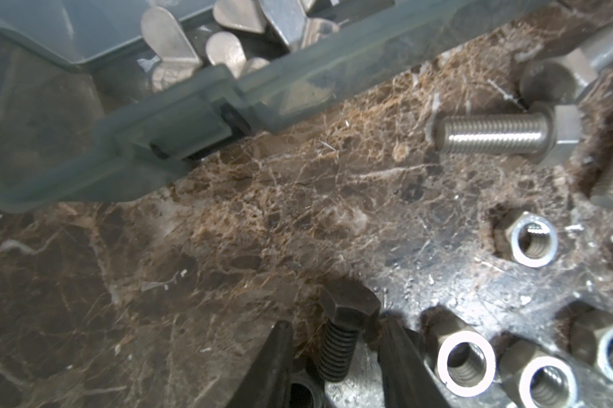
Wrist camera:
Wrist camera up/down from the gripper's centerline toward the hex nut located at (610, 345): down
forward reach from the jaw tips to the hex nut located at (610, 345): 0.9 centimetres
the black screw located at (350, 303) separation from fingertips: 1.2 centimetres
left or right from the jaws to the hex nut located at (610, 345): right
